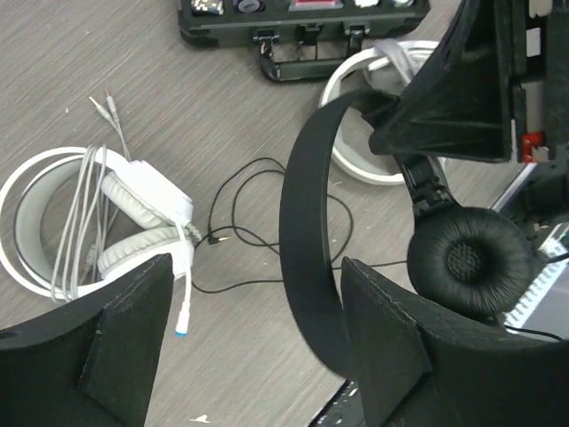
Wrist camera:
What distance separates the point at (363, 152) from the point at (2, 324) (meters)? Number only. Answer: 0.496
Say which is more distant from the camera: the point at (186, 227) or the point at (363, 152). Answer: point at (363, 152)
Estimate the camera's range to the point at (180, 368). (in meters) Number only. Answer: 0.451
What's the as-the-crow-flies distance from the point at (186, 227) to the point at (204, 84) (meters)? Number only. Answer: 0.209
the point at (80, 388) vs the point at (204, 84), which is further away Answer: point at (204, 84)
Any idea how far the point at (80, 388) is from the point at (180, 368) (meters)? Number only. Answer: 0.419
